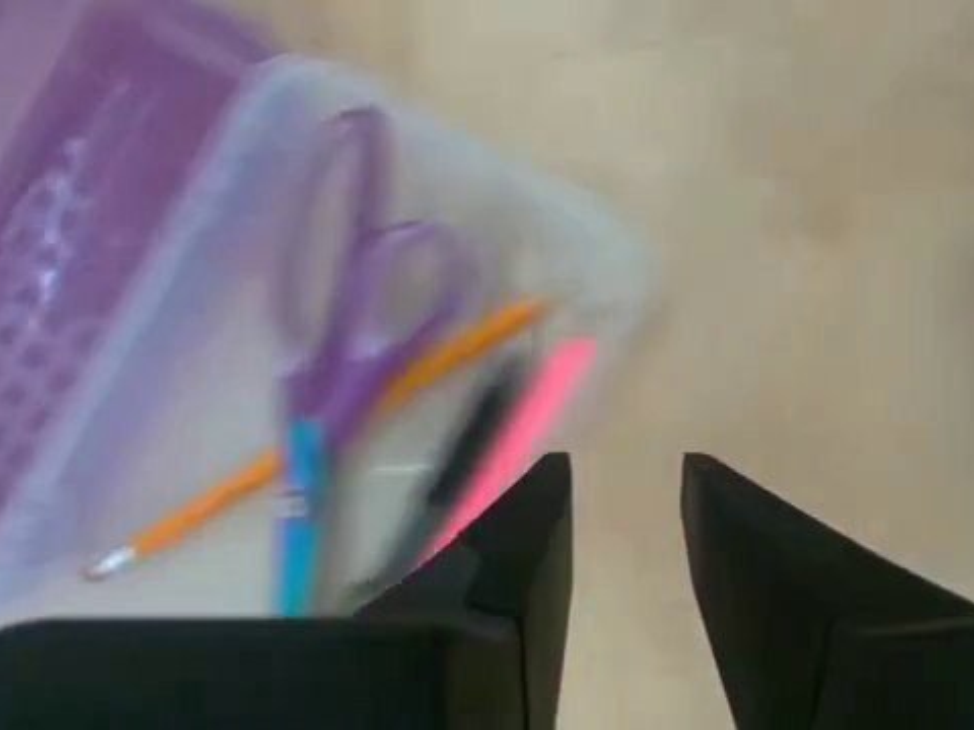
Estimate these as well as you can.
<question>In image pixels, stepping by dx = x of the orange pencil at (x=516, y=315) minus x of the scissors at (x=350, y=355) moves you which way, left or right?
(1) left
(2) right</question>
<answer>2</answer>
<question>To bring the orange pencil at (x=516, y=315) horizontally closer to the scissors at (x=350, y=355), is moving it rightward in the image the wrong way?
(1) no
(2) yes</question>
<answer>2</answer>
